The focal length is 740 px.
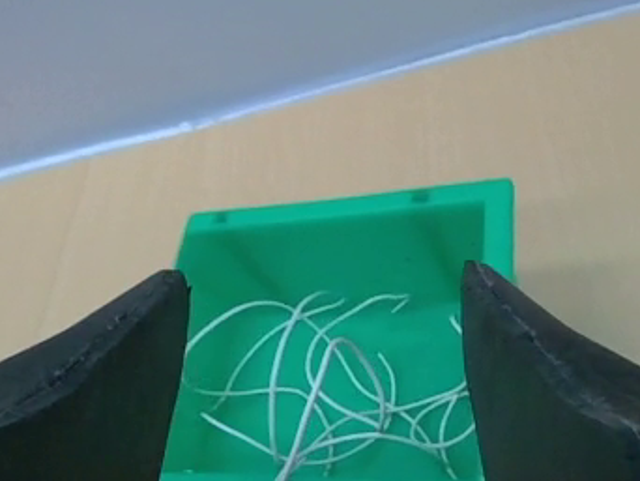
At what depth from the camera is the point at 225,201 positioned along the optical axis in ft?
1.452

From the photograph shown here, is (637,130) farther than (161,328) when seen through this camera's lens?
Yes

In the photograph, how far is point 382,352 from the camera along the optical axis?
34.0 centimetres

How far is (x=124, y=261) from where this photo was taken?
44.6cm

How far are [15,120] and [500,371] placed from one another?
1.541 feet

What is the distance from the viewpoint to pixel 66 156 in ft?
1.734

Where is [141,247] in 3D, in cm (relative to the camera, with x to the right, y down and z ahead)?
(-10.7, 0.4, 44.8)

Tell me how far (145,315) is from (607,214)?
0.272 metres

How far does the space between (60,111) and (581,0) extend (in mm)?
340

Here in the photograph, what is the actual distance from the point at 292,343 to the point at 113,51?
22.3cm

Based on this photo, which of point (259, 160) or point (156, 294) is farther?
point (259, 160)

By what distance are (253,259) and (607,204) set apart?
0.546 feet

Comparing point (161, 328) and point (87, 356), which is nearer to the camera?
point (87, 356)

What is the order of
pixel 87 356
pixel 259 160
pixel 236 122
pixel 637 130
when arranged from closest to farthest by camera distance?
pixel 87 356
pixel 637 130
pixel 259 160
pixel 236 122

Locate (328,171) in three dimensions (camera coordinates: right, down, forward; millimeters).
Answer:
(5, -40, 424)

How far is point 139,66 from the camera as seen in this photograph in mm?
464

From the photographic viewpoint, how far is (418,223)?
0.950 feet

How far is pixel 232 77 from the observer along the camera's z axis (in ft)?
1.539

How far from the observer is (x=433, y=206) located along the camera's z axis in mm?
279

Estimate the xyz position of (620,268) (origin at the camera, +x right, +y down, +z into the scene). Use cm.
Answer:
(13.2, 1.2, 32.2)

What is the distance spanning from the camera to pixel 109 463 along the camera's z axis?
104mm

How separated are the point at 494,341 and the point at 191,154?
38.5 cm

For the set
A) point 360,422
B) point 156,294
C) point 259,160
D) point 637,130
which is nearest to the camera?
point 156,294
